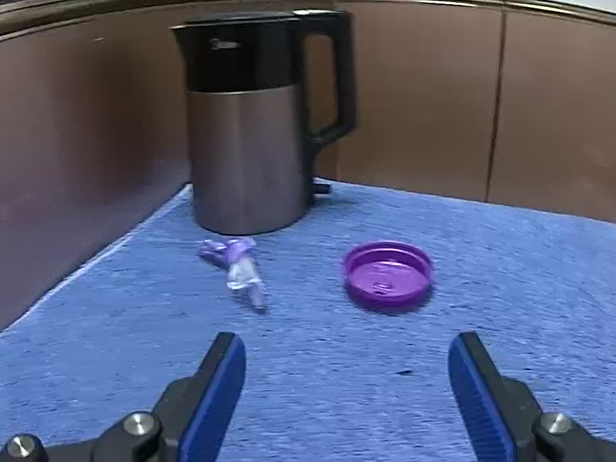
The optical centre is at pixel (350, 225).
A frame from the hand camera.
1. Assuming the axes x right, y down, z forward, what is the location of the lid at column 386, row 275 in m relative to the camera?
(0.037, 0.048, 0.406)
